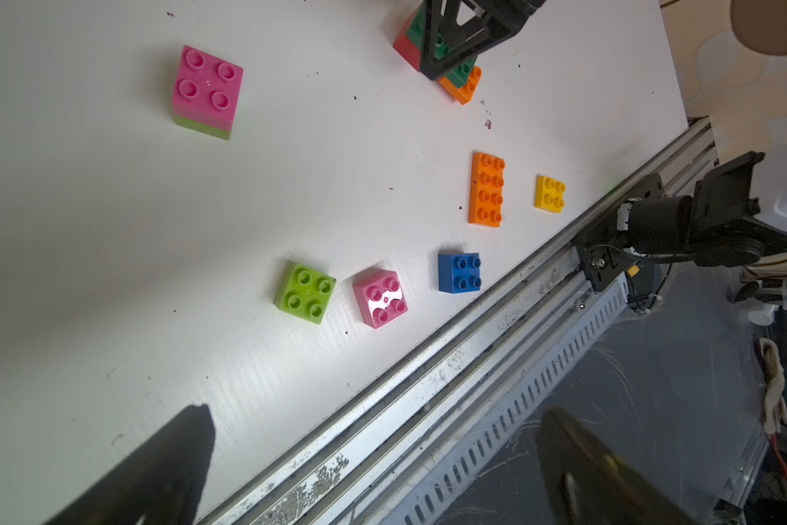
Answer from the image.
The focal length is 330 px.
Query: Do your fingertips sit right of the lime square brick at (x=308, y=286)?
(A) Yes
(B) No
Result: (A) Yes
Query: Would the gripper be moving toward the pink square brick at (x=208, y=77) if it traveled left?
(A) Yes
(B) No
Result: (A) Yes
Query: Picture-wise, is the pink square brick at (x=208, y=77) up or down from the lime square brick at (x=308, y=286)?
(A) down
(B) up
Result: (B) up
